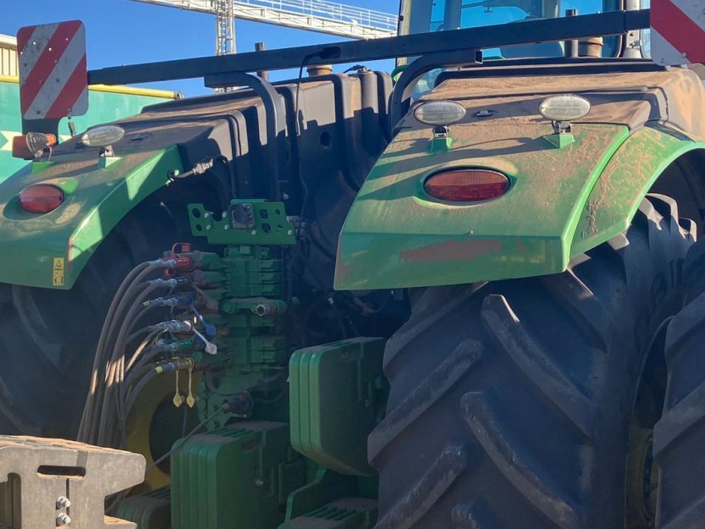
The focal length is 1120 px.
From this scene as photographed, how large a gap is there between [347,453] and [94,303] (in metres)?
1.00

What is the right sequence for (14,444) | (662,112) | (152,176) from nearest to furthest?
1. (14,444)
2. (662,112)
3. (152,176)

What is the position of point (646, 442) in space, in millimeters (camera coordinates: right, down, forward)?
(698, 422, 2635)

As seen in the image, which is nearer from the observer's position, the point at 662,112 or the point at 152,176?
the point at 662,112

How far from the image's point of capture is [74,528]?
7.64ft

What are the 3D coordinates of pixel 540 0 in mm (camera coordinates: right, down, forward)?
(734, -1029, 4396)

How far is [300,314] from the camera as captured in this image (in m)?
3.37

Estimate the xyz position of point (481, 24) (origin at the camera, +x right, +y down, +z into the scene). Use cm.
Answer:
(54, -99, 467)

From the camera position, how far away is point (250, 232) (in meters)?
3.21

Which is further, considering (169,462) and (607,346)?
(169,462)

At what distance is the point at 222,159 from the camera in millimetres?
3437

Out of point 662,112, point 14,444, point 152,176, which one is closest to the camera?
point 14,444

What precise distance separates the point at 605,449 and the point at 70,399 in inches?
64.9

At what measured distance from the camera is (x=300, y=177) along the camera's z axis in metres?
3.54

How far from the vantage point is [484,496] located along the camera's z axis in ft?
7.67

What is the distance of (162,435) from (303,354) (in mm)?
952

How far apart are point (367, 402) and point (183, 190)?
40.6 inches

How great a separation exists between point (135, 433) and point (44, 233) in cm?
74

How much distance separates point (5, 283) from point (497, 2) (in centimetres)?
233

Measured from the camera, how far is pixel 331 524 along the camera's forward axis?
277 cm

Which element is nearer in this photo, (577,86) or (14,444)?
(14,444)

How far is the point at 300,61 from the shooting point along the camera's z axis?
12.1ft

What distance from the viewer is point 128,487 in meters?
2.43
